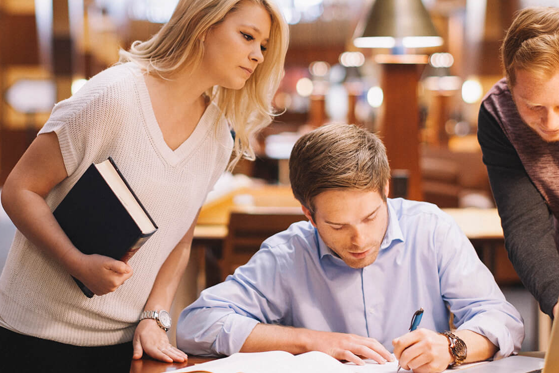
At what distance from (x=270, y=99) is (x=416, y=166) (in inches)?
110

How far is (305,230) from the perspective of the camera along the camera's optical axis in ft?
6.61

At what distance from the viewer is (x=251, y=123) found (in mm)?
1985

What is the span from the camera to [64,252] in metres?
1.63

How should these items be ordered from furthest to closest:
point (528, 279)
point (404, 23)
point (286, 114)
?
point (286, 114) → point (404, 23) → point (528, 279)

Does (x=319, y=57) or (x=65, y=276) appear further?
(x=319, y=57)

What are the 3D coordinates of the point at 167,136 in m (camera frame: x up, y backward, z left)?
(0.11, -1.76, 0.24)

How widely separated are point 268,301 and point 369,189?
39cm

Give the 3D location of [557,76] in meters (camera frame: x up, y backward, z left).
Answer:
(0.22, -1.69, -0.57)

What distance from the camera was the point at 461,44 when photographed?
49.2 ft

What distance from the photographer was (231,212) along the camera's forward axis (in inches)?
134

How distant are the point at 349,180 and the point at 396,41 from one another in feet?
8.83

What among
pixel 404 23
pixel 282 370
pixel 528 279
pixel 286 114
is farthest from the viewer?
pixel 286 114

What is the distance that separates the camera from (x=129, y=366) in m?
1.85

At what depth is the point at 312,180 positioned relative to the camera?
1773 millimetres

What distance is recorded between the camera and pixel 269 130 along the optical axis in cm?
1693

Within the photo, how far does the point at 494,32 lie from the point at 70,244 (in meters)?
11.7

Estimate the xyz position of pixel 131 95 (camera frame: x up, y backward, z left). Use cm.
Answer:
(19, -169, 30)

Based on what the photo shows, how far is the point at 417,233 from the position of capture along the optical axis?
1961 millimetres

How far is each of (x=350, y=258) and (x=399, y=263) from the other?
176 mm

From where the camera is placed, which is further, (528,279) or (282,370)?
(528,279)

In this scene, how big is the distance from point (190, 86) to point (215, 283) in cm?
233

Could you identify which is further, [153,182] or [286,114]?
[286,114]
